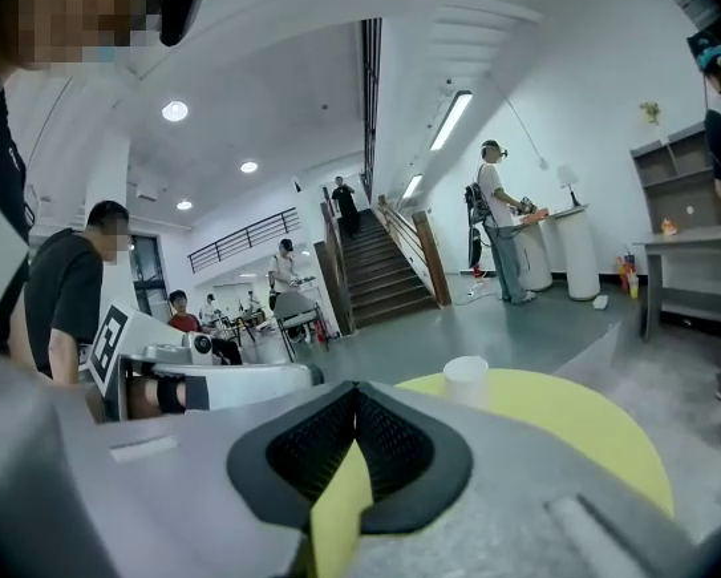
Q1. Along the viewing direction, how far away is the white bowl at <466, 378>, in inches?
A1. about 11.8 inches

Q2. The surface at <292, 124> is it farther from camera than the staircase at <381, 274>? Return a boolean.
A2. true

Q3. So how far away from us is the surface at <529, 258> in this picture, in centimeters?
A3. about 174.2 centimeters

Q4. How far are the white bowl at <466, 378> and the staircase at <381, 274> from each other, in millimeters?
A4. about 3179 millimeters

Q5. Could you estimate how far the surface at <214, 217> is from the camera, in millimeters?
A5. about 6203 millimeters

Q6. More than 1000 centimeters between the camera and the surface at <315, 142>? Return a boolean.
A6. false

